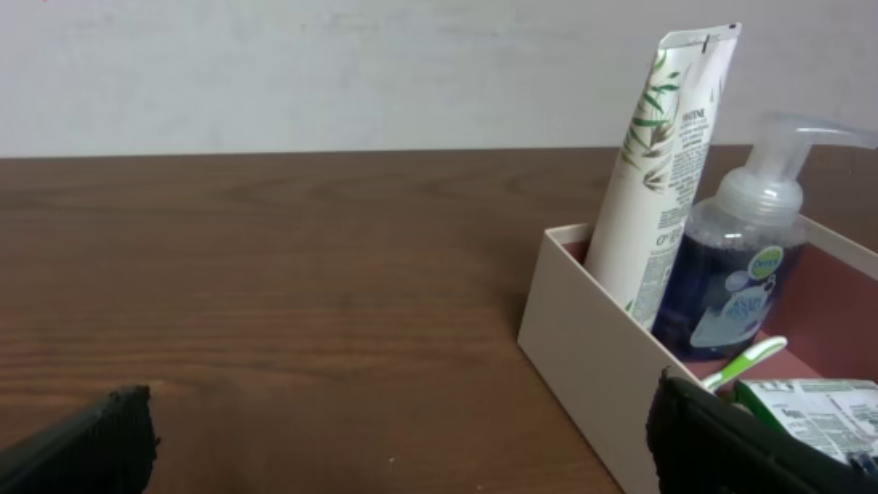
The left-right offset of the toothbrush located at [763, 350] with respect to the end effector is 25.7 centimetres to the right.
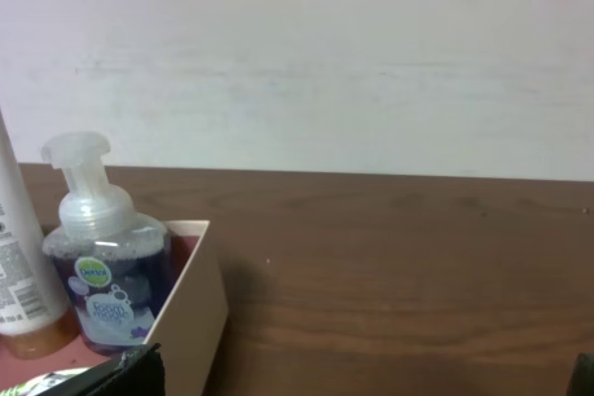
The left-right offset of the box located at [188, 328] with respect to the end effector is 10.8 centimetres to the left.
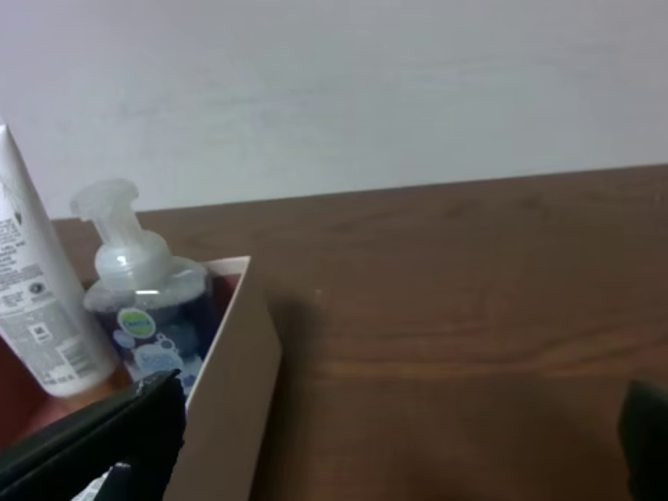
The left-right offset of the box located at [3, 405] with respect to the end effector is 27.7 centimetres to the left.
